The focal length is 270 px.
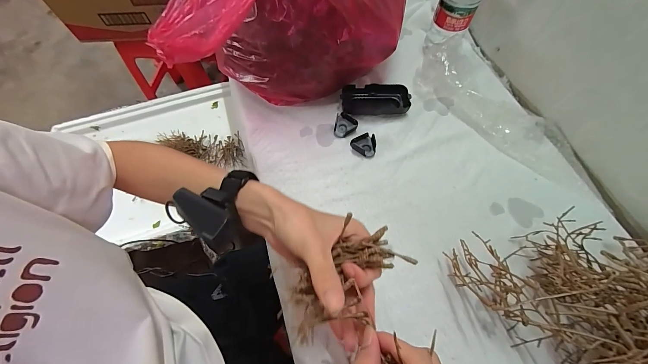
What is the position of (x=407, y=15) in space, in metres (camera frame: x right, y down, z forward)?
(0.176, -0.353, 0.578)

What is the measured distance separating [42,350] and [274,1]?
1.435ft

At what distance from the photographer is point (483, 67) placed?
50.8 cm

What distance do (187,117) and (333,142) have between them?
0.724 m

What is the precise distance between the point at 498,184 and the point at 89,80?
2.233 meters

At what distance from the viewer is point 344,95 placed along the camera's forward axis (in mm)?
459

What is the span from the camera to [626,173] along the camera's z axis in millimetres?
382

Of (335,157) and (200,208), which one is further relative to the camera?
(335,157)

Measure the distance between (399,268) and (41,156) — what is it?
1.293 ft

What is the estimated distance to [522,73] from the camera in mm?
475

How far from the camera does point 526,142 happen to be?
421 millimetres

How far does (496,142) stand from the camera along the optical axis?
1.391 ft

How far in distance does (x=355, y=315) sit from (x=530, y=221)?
30.6cm

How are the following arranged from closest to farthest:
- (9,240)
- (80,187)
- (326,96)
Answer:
(9,240), (80,187), (326,96)

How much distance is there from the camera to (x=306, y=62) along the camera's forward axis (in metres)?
0.380

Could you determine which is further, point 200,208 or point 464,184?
point 464,184

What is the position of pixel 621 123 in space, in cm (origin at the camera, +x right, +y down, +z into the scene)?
(39.7, -7.8, 36.3)

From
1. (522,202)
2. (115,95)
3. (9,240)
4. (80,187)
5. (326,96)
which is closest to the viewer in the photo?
(9,240)

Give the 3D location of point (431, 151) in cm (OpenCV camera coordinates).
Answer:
(16.8, -4.8, 42.7)

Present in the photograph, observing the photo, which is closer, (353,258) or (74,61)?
(353,258)

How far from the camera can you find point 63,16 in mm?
920

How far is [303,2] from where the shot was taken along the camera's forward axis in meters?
0.362

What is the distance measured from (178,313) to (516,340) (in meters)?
0.448
